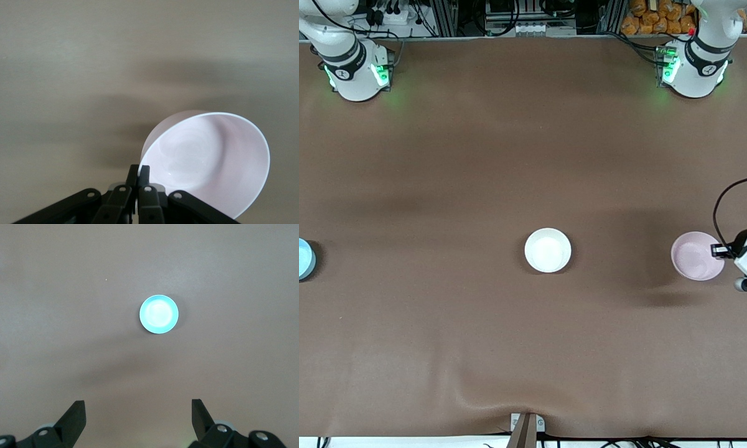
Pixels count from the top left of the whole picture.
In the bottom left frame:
Not the length, the width: how wide is the blue bowl at 159,313 (centimetres)? A rough figure will do.
Answer: Around 13 centimetres, I'd say.
How far is the blue bowl at 159,313 from me, looking through this camera (centimetres)? A rough figure will do.
Answer: Around 60 centimetres.
